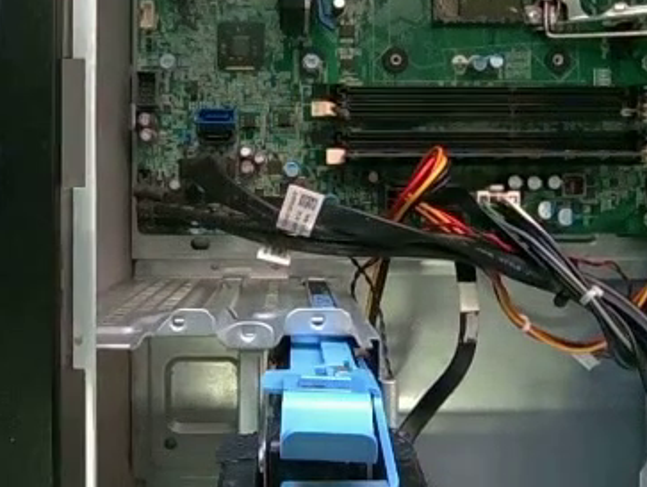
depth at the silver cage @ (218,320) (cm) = 18.9
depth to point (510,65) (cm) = 32.5
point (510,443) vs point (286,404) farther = point (510,443)
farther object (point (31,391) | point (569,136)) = point (569,136)
